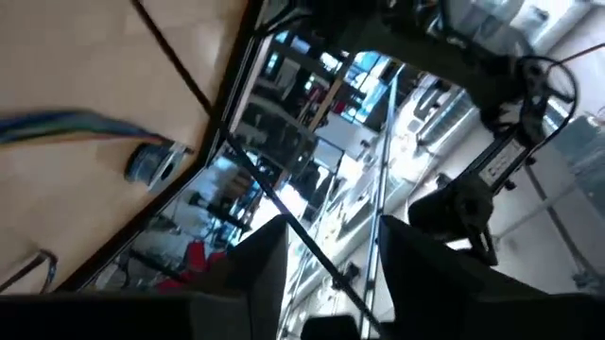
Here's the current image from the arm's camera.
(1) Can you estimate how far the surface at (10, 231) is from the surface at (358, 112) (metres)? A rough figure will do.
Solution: The straight-line distance between the surface at (358, 112) and the surface at (10, 231) is 4.46 m.
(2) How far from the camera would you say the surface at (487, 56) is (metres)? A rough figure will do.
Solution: The surface at (487, 56) is at a depth of 0.43 m.
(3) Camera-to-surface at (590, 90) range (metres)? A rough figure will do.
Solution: From the lens, the surface at (590, 90) is about 2.35 m away.
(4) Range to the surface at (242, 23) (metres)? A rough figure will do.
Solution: From where the picture was taken, the surface at (242, 23) is about 0.43 m away.
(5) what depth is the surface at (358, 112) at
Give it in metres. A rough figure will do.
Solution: The z-distance from the camera to the surface at (358, 112) is 4.49 m.
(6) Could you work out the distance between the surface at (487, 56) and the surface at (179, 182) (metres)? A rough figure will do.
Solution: distance from the surface at (487, 56) to the surface at (179, 182) is roughly 0.52 m
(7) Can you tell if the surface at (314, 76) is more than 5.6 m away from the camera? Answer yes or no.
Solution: no
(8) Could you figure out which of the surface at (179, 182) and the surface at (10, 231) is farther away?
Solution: Between the surface at (179, 182) and the surface at (10, 231), the more distant from the lens is the surface at (179, 182).
